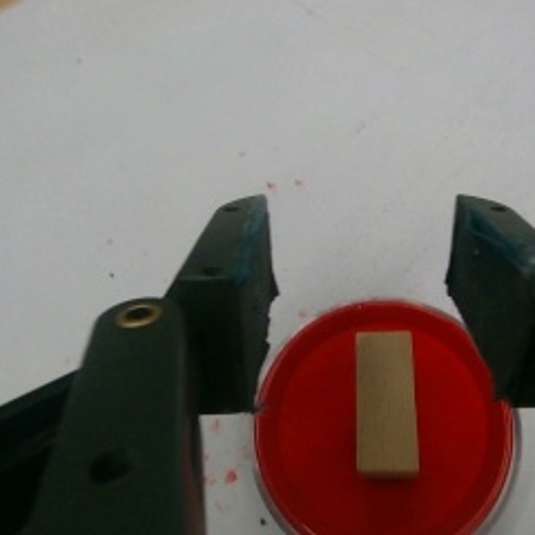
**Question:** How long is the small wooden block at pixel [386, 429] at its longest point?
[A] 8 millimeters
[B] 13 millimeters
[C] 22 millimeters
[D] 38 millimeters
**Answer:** [D]

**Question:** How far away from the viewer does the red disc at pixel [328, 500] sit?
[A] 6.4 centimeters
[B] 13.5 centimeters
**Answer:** [B]

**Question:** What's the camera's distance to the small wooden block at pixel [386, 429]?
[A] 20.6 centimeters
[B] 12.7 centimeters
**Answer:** [B]

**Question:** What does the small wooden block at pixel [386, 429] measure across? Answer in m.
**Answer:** 0.016 meters.

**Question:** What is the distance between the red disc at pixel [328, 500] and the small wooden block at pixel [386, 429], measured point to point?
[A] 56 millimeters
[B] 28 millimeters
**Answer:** [B]

